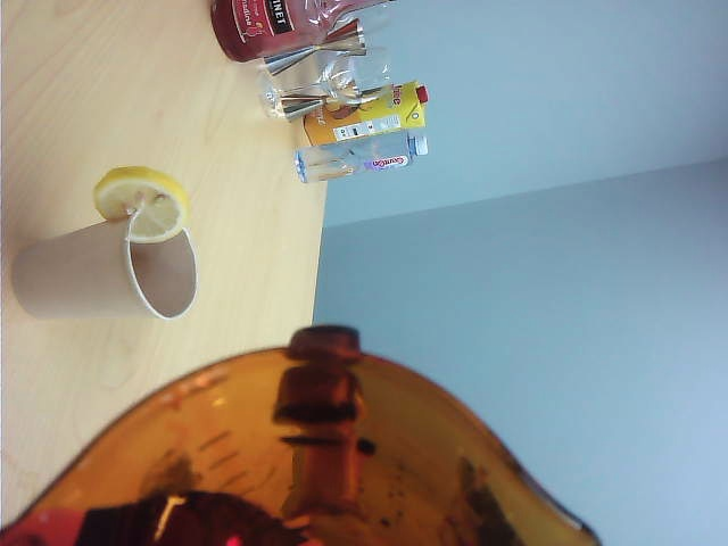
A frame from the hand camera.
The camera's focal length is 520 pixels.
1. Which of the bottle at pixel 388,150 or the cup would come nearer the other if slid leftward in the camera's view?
the bottle
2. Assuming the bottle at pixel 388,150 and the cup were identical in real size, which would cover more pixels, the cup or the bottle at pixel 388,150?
the cup
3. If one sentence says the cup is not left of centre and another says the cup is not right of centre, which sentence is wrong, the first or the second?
the first
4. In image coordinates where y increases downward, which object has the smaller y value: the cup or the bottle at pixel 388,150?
the bottle
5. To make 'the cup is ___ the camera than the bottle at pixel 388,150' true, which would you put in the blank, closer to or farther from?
closer to
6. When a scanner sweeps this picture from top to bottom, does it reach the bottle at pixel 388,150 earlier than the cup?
yes
